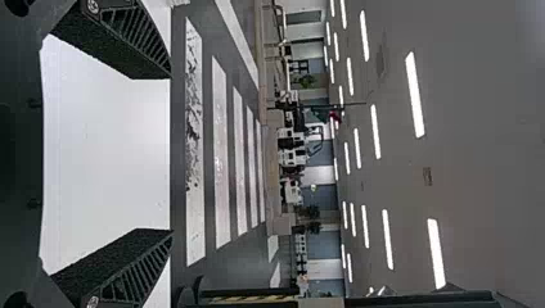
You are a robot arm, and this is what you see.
Give the 3D distance separating the spot at (269,227) and the spot at (419,132).
=> I'd say 3.91 m.
i need the depth for the spot at (336,180)
=> It's 13.21 m away.
Let me know the depth of the spot at (467,194).
=> That's 2.92 m.
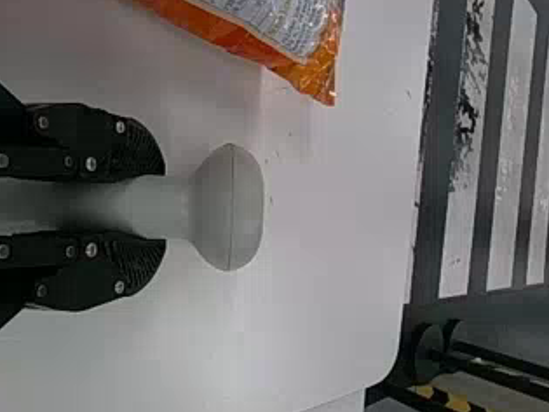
Give the 3D distance separating the spot at (271,278) and the spot at (429,309).
=> I'd say 2.03 m.
i need the depth for the spot at (518,227)
=> It's 2.99 m away.
Let me know the depth of the spot at (429,309).
=> That's 2.07 m.
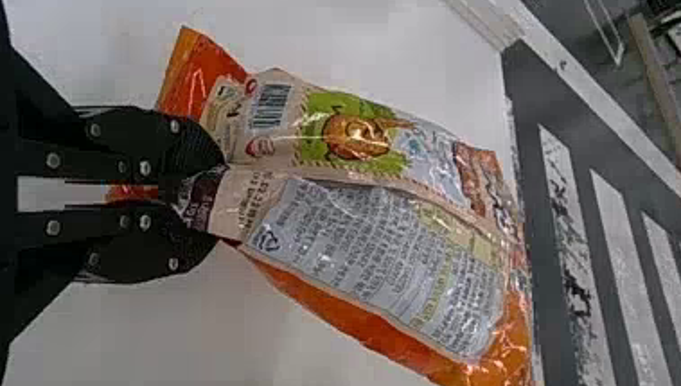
Give the 3D distance separating the spot at (640,85) and the spot at (604,189).
=> I'd say 3.52 m.
i need the depth for the spot at (669,169)
=> It's 4.72 m away.
Let me know the depth of the spot at (554,142).
=> That's 2.70 m.
